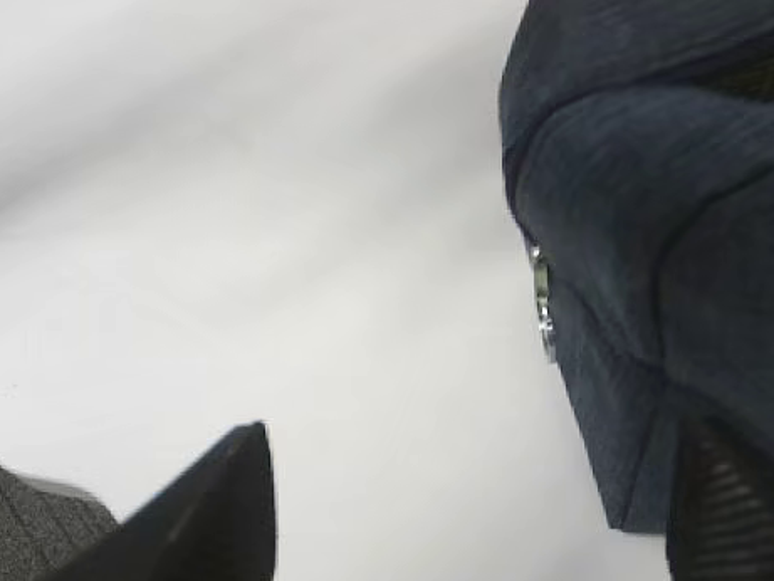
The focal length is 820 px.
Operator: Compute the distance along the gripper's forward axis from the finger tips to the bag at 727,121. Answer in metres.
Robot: 0.066 m
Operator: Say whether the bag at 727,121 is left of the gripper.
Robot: no
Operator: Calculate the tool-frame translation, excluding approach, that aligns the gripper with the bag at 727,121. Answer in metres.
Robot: right 0.053 m, then up 0.037 m
